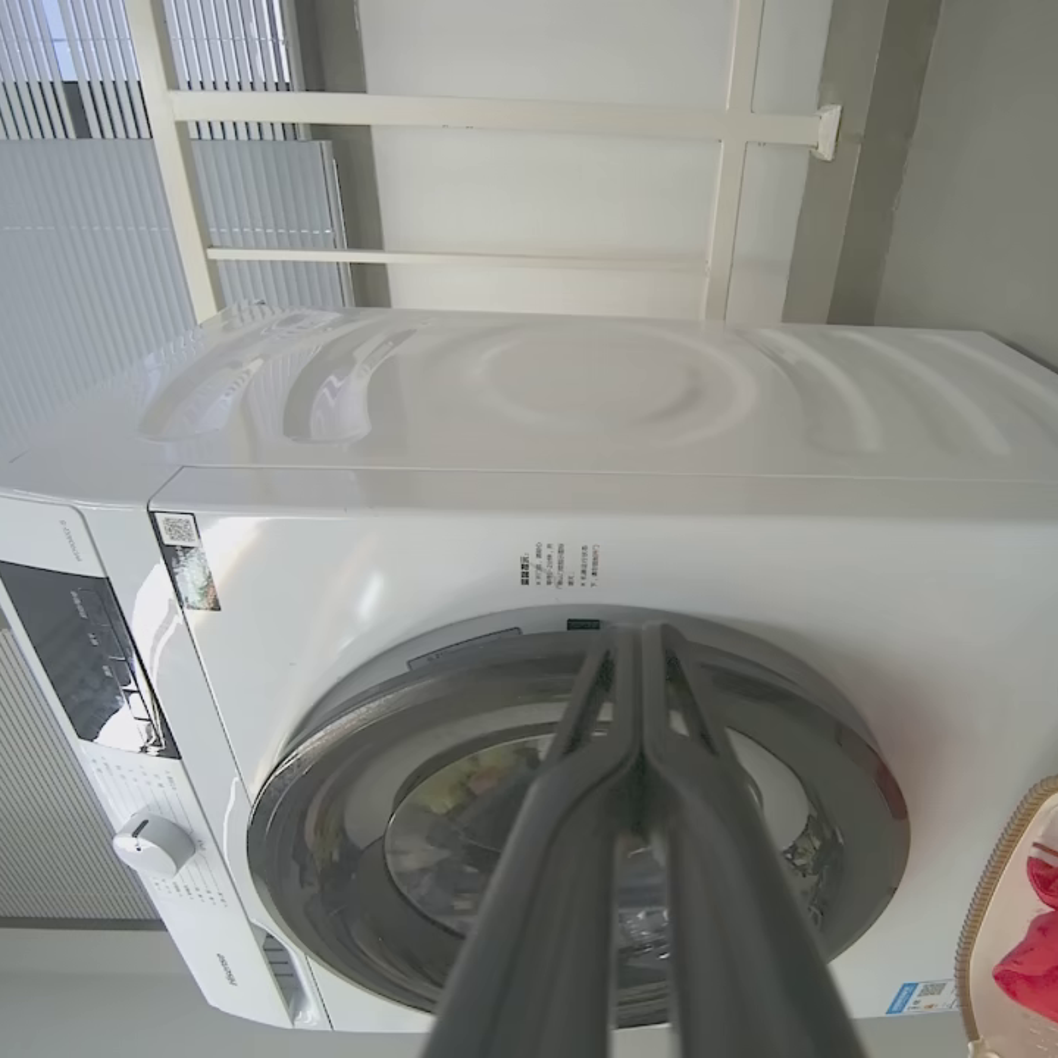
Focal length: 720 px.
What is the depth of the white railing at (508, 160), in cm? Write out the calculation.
True span ≈ 77.2 cm
Endpoints: (157, 160), (744, 160)
Span in pixels = 744 - 157 = 587 px
Depth = focal length * true span / span in pixels = 720 * 77.2 / 587 = 94.7 cm
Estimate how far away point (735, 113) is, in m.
0.96
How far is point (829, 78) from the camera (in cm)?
97.7
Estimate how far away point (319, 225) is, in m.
1.05
